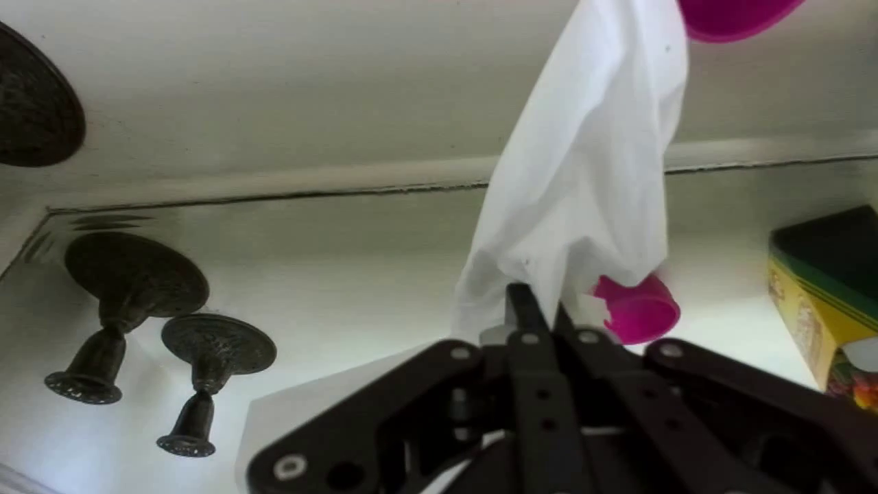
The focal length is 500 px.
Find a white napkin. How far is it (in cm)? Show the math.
Position in the image: (571, 218)
Opposite edges: (505, 148), (663, 198)
Span in pixels = sqrt((663 - 505)^2 + (198 - 148)^2) = 166 px
Actual span ≈ 4.8 cm
Distance = focal length * actual span / span in pixels = 500 * 4.8 / 166 = 14.5 cm
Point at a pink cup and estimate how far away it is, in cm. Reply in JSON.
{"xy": [645, 309], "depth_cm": 33.8}
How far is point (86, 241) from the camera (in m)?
0.338
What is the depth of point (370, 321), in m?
0.408
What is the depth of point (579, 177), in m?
0.149
